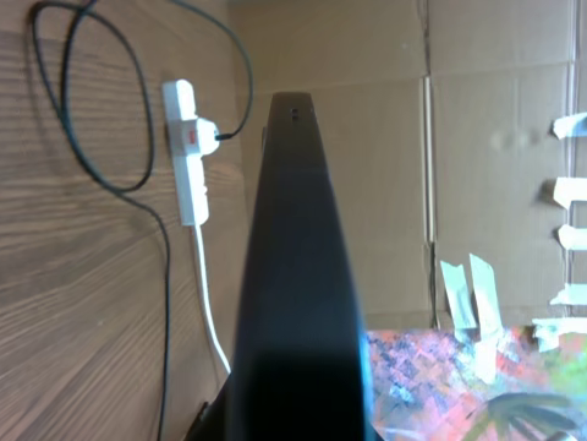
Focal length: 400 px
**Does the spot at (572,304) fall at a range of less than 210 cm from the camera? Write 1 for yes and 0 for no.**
1

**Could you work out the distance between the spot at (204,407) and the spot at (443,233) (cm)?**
94

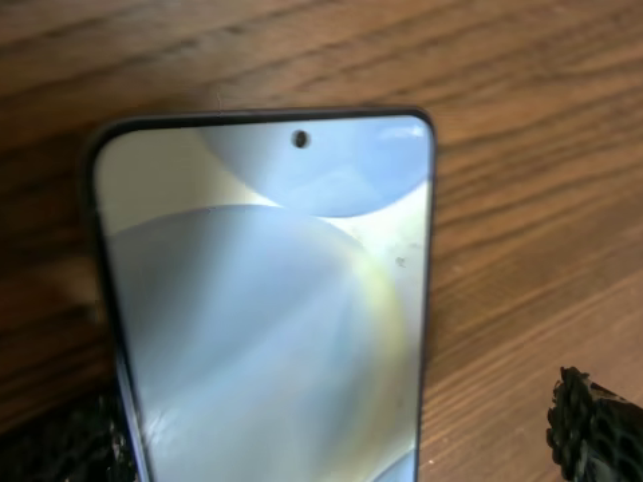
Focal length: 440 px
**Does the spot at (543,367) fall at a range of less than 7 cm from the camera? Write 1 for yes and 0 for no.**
0

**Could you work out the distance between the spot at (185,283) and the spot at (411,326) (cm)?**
6

